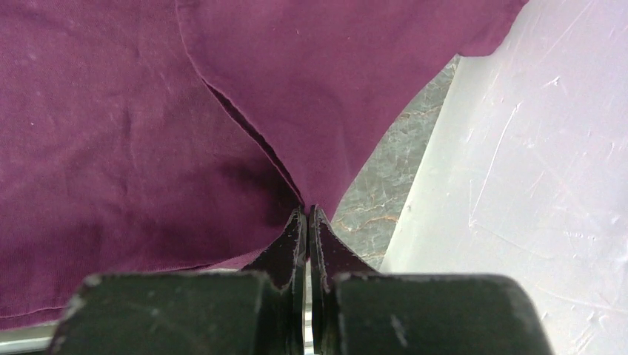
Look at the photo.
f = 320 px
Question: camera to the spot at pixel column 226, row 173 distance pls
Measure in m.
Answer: 0.209 metres

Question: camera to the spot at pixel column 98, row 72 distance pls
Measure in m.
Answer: 0.169 metres

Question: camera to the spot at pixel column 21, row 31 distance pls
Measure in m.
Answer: 0.152 metres

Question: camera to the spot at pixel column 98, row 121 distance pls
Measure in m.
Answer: 0.177 metres

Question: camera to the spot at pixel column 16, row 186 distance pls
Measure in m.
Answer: 0.173 metres

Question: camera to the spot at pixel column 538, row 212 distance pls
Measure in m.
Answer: 0.261 metres

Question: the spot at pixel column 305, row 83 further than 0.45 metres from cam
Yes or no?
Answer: No

